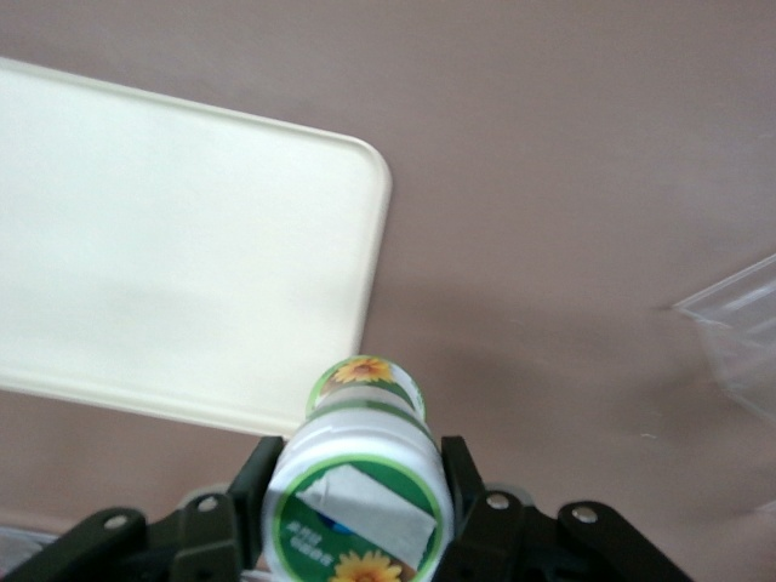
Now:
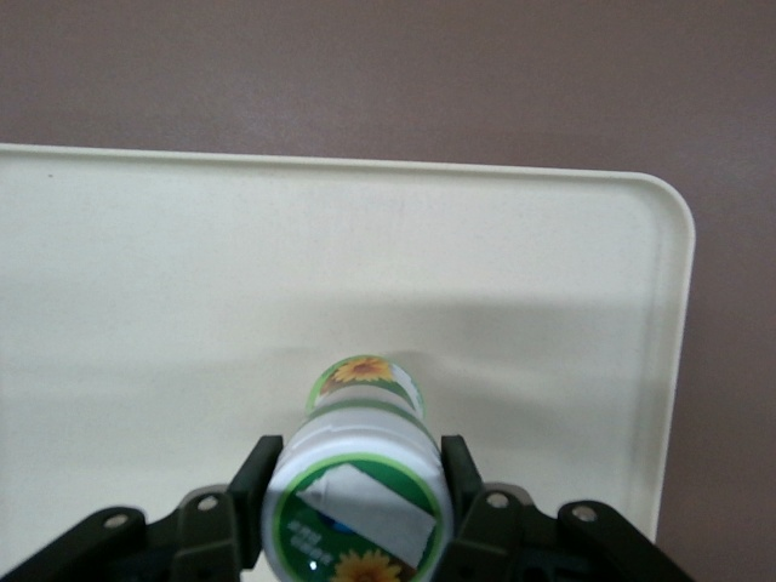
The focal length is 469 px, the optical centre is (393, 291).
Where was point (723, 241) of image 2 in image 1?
[418, 193]
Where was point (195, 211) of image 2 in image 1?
[74, 114]
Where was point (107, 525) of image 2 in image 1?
on the gripper
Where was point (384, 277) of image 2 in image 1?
[195, 179]
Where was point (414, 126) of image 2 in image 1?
[223, 83]
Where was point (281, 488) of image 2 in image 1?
moved
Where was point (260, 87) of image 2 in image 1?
[124, 39]
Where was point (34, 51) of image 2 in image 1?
out of view
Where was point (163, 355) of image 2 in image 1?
[45, 207]
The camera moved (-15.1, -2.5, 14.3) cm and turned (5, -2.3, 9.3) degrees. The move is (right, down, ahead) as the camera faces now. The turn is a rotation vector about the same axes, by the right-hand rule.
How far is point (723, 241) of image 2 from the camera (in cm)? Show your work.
In image 1: (418, 193)
Lens distortion: small
Without the rotation = (418, 193) rotated by (-5, 2.3, -9.3) degrees = (424, 230)
Disparity in x = 424 - 723 = -299 px
Pixels from centre = 424 - 393 = 31 px
Depth = (focal length * move right - pixels from centre * move ahead) / disparity = (469 * (-15.1) - 31 * 14.3) / (-299) = (-7081.9 - 443.3) / (-299) = -7525.2 / (-299) = 25.2 cm
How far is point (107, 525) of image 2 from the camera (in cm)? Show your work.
In image 1: it moves with the camera, so can't triangulate
Estimated depth: about 9.7 cm
